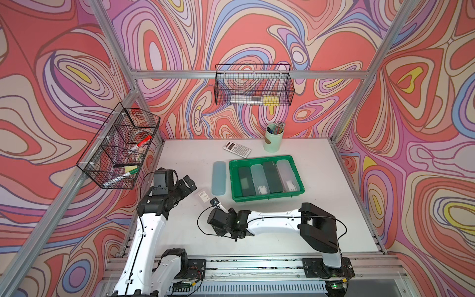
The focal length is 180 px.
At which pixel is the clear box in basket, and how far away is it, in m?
(254, 99), 0.837 m
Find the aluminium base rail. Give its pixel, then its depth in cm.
(265, 278), 73.7 cm
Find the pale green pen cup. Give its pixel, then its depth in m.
(273, 142), 1.099 m
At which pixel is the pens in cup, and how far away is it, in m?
(279, 127), 1.062 m
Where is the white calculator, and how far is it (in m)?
(242, 151), 1.150 m
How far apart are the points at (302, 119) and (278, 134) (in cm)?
23.2
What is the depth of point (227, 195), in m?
0.986
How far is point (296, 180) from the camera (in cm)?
98.4
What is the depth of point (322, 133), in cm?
125.4
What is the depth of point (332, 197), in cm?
95.9
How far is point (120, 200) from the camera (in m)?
0.860
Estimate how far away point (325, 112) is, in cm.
112.3
